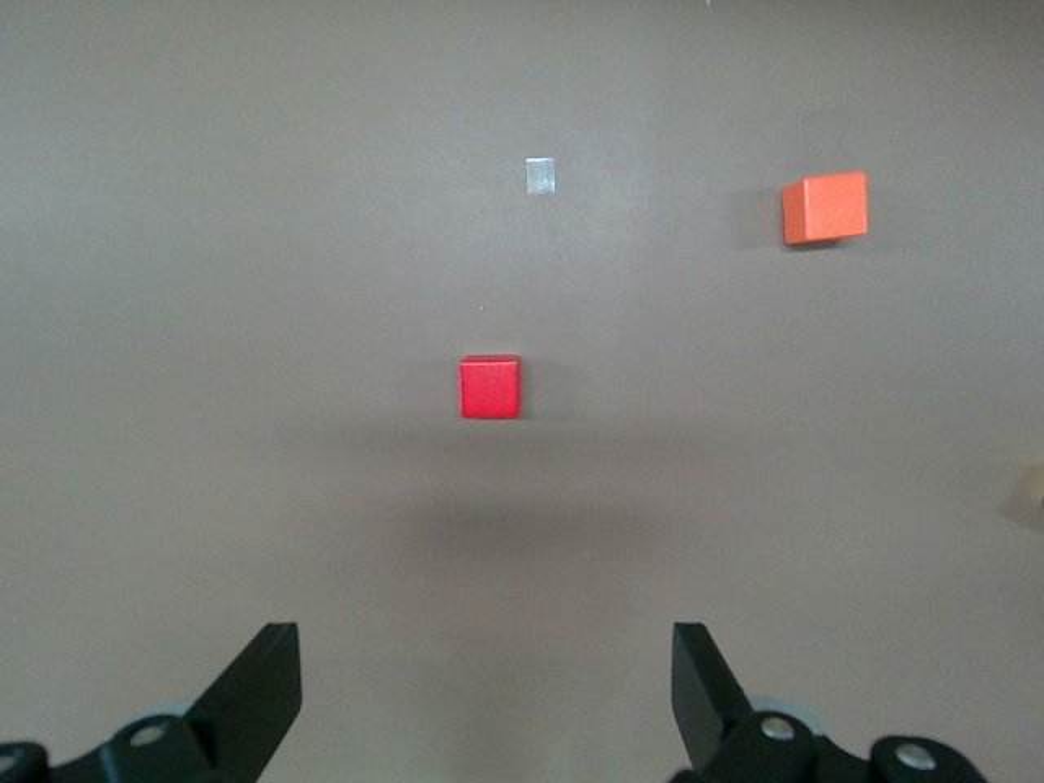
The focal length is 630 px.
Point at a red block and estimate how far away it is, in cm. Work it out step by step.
Pixel: (491, 379)
Endpoints: (490, 356), (490, 418)
Apparent size = 418 - 356 = 62 px
True size: about 5.3 cm
Distance from the camera = focal length * true size / apparent size = 630 * 5.3 / 62 = 53.9 cm
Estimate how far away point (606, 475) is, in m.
0.595
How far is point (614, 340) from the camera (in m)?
0.574
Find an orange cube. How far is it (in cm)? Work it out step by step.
Pixel: (824, 207)
Endpoints: (821, 174), (829, 239)
Apparent size = sqrt((829 - 821)^2 + (239 - 174)^2) = 65 px
True size: about 5.2 cm
Distance from the camera = focal length * true size / apparent size = 630 * 5.2 / 65 = 50.4 cm
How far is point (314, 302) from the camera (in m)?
0.575
